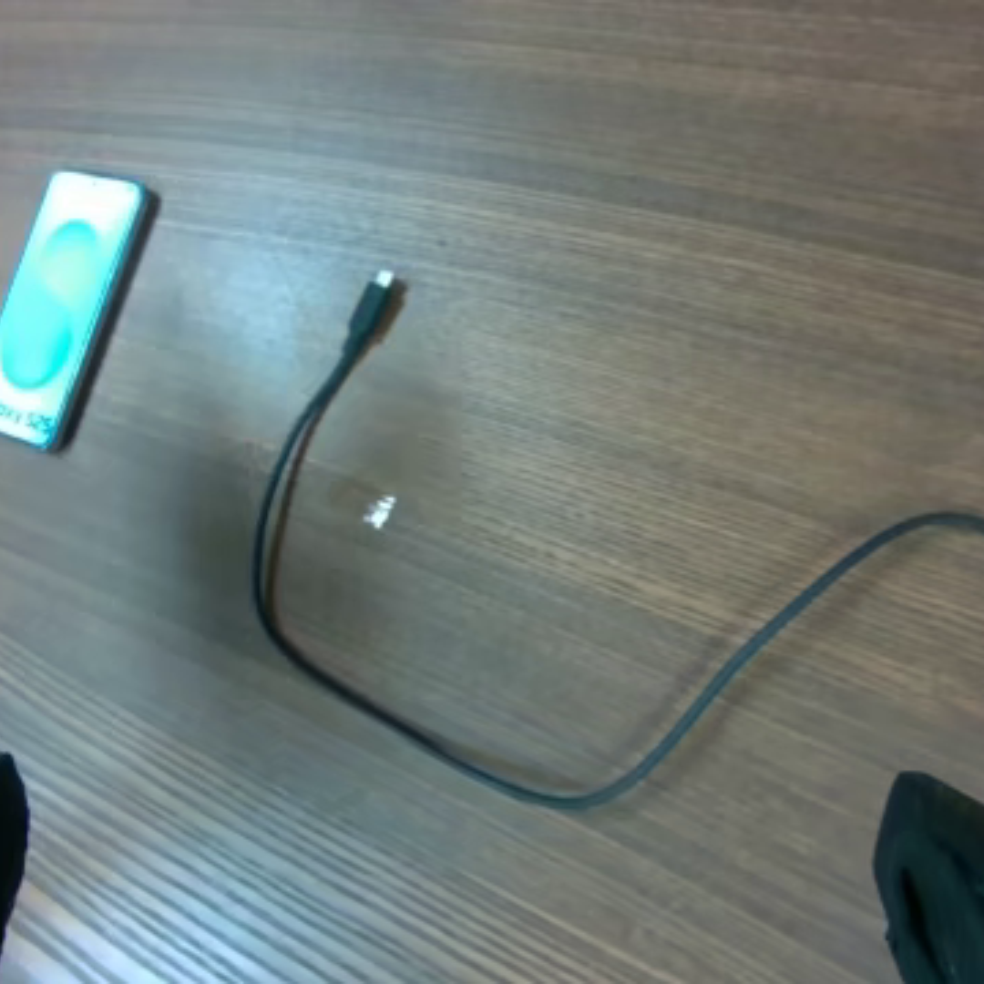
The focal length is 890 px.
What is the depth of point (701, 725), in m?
0.32
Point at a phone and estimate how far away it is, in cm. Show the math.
Position in the image: (64, 296)
Edges: (10, 435), (107, 180)
Size in the image = √((107 - 10)² + (435 - 180)²) = 273 px
True size ≈ 14.2 cm
Depth = focal length · true size / size in the image = 890 · 14.2 / 273 = 46.3 cm
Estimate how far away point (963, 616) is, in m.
0.29
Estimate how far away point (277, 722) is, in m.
0.38
